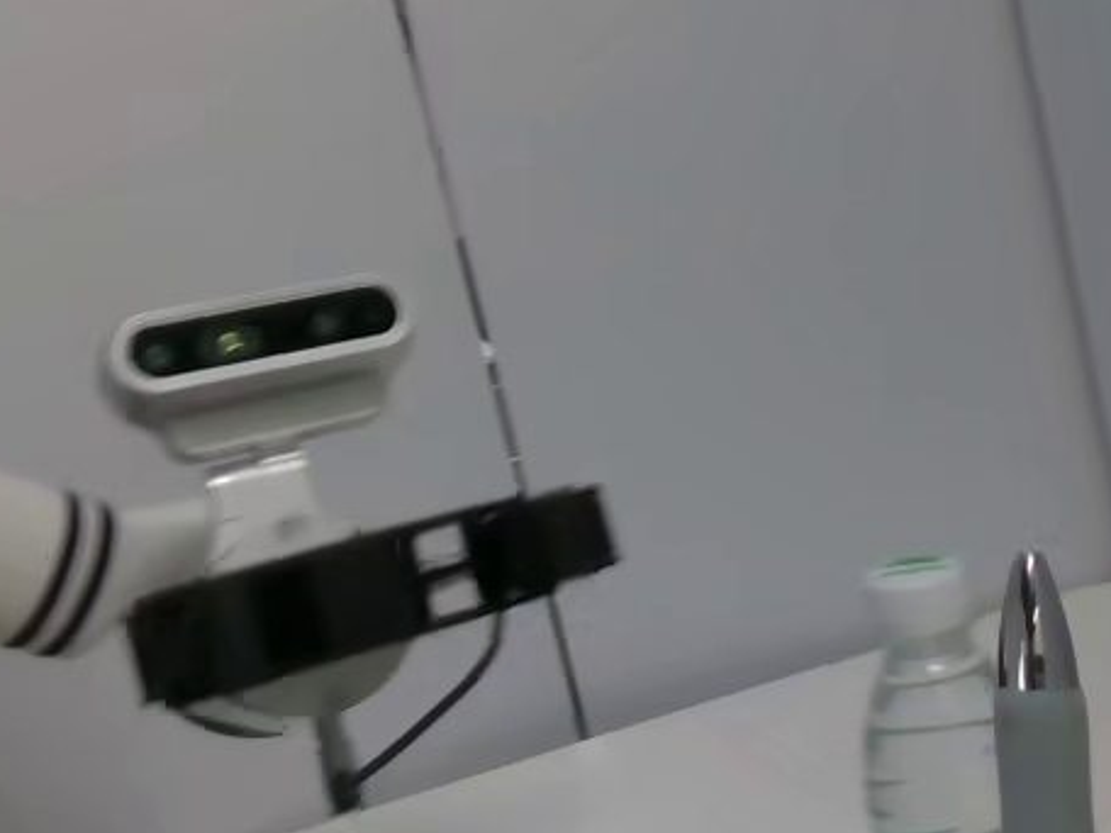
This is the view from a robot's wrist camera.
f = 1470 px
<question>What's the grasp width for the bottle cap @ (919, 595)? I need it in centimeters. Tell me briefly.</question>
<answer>Roughly 2.9 centimetres.</answer>
